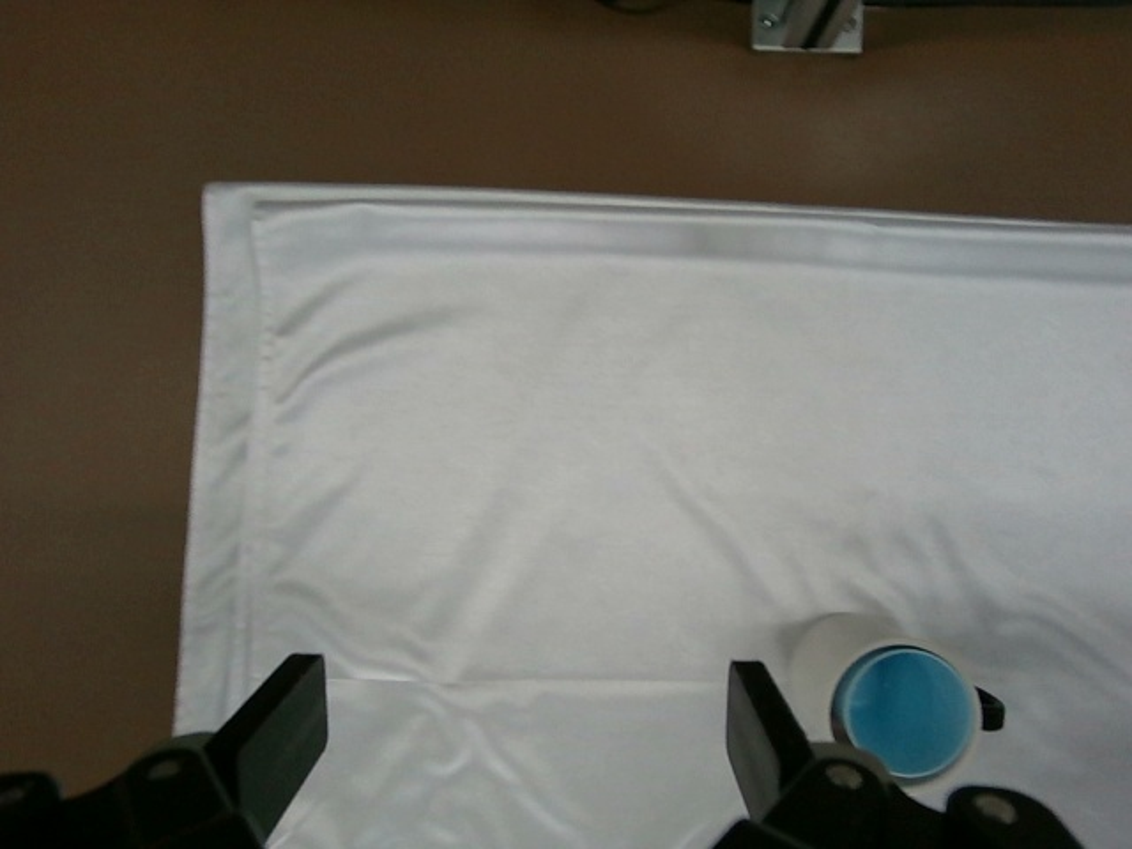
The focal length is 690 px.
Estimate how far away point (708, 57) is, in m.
0.51
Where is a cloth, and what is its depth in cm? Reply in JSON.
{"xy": [549, 455], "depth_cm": 50.3}
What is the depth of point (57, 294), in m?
0.52
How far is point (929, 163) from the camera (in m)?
0.50
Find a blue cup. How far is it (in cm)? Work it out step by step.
Pixel: (906, 706)
Endpoints: (851, 667), (963, 750)
Apparent size = √((963 - 851)² + (750 - 667)²) = 139 px
True size ≈ 8.3 cm
Depth = focal length · true size / apparent size = 690 · 8.3 / 139 = 41.2 cm
